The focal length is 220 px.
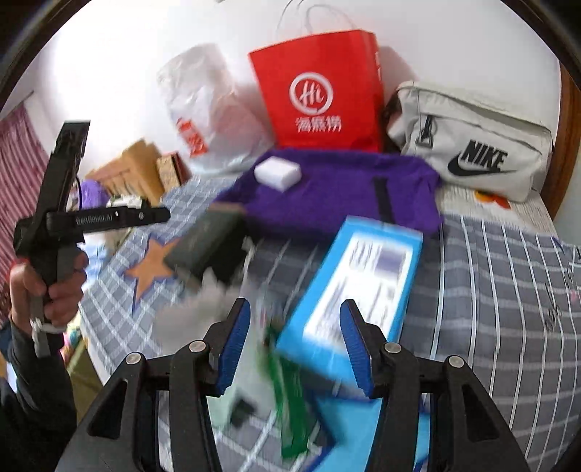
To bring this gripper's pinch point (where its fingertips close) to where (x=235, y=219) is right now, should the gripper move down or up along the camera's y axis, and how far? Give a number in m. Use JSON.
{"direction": "up", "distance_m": 0.074}

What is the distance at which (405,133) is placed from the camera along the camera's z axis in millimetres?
339

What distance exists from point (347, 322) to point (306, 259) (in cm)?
18.9

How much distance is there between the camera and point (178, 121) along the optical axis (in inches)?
15.89

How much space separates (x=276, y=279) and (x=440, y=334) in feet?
0.678

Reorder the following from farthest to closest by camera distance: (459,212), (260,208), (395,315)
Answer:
(260,208)
(459,212)
(395,315)

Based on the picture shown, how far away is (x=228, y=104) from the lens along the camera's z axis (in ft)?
1.281

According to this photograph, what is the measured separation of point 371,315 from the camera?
166 millimetres

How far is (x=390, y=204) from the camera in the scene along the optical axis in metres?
0.322

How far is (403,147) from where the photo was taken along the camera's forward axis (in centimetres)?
37.0

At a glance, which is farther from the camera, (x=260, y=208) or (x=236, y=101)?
(x=236, y=101)

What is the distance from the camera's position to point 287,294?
26.4 cm

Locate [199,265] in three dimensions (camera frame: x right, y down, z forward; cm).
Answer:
(-11.3, 2.2, 24.7)

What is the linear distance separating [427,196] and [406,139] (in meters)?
0.144

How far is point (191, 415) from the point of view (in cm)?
4.2

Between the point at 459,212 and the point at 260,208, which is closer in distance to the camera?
the point at 459,212

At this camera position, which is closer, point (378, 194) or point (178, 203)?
point (378, 194)

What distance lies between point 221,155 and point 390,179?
361mm

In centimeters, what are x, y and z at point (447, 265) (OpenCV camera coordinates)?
(18.9, 2.2, 23.1)

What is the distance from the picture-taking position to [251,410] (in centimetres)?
17.7

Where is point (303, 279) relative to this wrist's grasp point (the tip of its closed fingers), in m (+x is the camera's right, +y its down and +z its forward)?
(0.008, 0.003, 0.145)

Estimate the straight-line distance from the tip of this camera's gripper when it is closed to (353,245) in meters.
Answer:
0.110

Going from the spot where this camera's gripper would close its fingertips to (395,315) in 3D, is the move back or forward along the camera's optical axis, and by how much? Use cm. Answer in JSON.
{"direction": "forward", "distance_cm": 3.2}

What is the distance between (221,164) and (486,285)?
0.553 meters

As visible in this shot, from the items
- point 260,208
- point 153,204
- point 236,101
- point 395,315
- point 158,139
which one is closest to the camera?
point 395,315

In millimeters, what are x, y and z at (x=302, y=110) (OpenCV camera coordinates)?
(14, -267, 381)

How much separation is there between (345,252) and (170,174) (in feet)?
2.976
